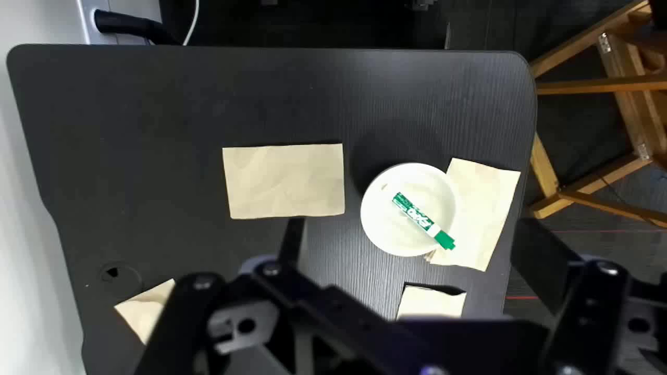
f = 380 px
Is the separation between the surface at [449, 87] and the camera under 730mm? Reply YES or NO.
YES
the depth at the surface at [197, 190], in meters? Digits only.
0.540
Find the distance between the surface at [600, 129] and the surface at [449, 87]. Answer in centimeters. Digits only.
135.1
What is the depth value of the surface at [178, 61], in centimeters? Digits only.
47.9
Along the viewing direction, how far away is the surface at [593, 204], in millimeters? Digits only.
1332
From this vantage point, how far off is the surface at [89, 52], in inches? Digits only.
18.5
